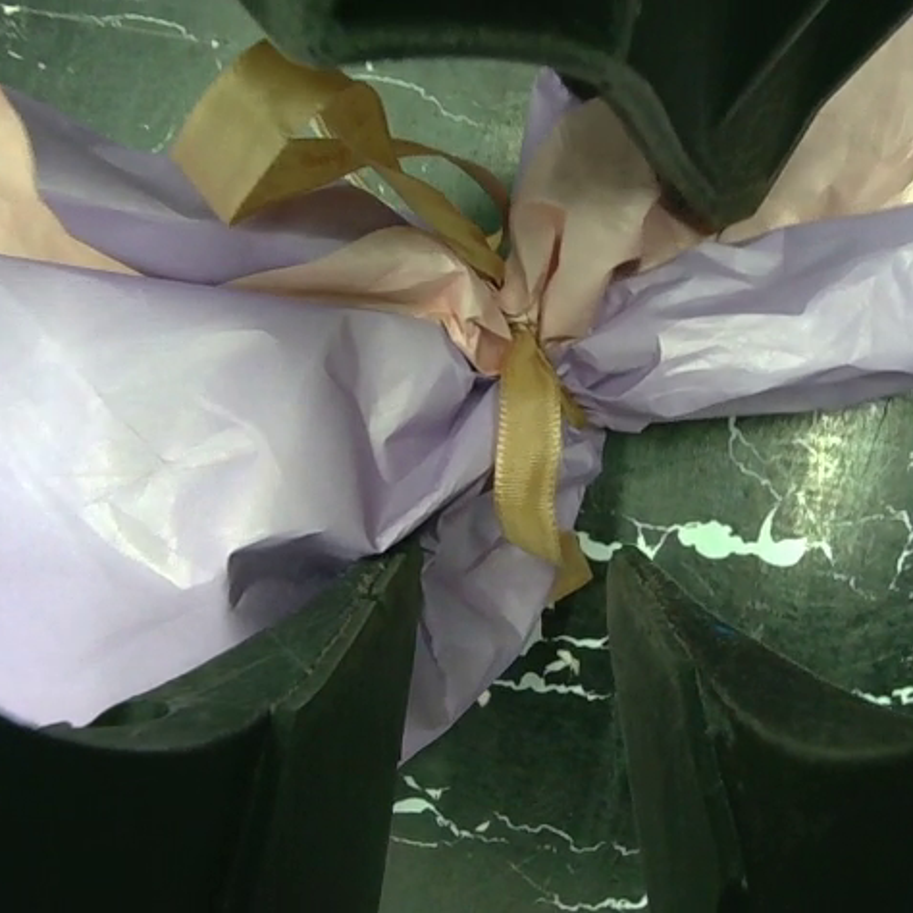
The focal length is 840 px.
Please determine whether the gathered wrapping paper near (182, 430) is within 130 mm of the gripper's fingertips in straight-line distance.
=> Yes
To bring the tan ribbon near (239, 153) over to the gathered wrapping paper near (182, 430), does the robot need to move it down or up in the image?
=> down
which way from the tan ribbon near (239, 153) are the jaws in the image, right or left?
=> right
